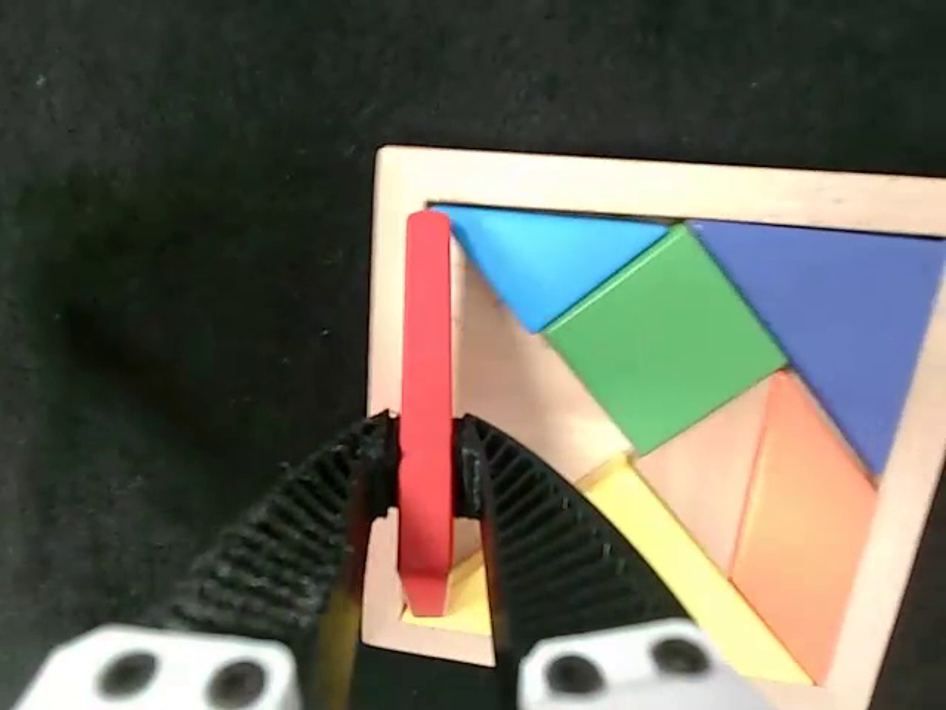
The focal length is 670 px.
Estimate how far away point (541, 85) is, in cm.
14.1
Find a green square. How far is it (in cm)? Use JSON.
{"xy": [665, 343], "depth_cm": 14.5}
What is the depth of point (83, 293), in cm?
17.3
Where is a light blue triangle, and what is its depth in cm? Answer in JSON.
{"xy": [540, 259], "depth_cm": 14.5}
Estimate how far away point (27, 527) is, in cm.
19.5
